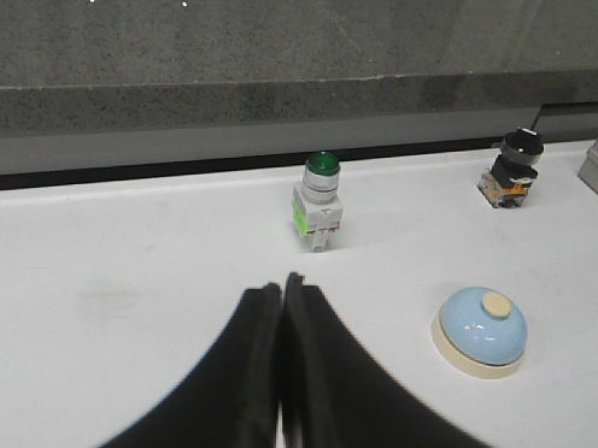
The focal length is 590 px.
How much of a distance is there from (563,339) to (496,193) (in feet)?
0.502

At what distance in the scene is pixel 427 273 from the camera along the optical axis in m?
0.480

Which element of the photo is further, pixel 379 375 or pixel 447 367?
pixel 447 367

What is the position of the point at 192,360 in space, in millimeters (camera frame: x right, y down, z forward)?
(-69, 88, 387)

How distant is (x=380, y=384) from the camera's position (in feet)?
0.270

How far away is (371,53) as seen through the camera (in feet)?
1.780

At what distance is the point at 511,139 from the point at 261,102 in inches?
8.85

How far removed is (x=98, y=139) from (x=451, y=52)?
34.0 centimetres

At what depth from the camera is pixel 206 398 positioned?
78mm

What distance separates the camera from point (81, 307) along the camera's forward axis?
40.3 cm

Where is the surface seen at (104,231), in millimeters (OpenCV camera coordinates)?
(-151, 6, 457)

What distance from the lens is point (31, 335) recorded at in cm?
38.1

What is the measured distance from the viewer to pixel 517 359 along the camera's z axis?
41.6 centimetres

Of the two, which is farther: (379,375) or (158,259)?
(158,259)

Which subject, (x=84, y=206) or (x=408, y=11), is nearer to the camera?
(x=84, y=206)

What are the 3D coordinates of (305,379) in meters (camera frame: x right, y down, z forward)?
(0.001, 0.022, 0.086)

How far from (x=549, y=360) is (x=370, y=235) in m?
0.160

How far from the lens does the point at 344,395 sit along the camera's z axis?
0.078 meters

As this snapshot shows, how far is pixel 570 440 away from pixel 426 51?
35.3cm

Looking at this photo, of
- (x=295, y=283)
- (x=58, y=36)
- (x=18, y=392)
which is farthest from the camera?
(x=58, y=36)

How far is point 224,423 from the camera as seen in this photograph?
0.235 feet

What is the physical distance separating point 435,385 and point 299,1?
0.413 meters

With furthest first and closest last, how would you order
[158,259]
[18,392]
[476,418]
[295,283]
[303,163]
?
[303,163] → [158,259] → [476,418] → [18,392] → [295,283]
